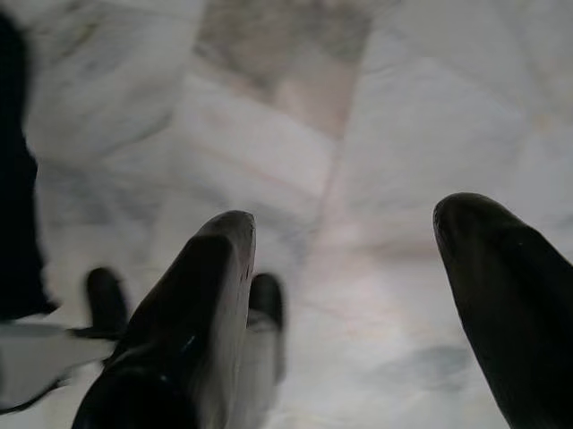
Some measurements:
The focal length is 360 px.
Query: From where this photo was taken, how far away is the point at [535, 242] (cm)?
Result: Roughly 7.0 centimeters.
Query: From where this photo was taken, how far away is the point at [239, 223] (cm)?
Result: Roughly 8.9 centimeters.
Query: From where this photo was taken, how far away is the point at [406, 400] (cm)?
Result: Roughly 62.9 centimeters.
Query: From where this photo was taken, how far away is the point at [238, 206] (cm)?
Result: Roughly 64.3 centimeters.
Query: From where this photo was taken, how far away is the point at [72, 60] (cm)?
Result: Roughly 85.2 centimeters.
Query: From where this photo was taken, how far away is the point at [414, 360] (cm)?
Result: Roughly 63.0 centimeters.
